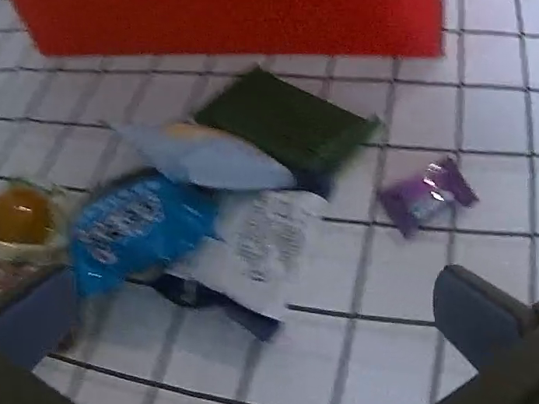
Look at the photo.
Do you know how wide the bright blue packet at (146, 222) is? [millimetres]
41mm
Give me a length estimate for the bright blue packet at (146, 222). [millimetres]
67mm
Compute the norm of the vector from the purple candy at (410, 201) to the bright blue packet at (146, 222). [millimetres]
122mm
